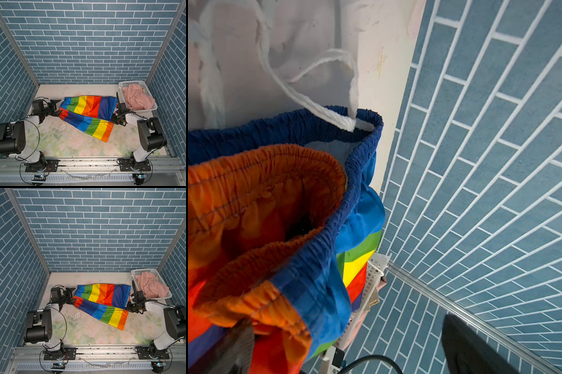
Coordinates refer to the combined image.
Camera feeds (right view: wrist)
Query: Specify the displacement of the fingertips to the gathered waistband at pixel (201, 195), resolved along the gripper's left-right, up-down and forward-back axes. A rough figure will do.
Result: left: 58 mm; up: 53 mm; forward: 16 mm
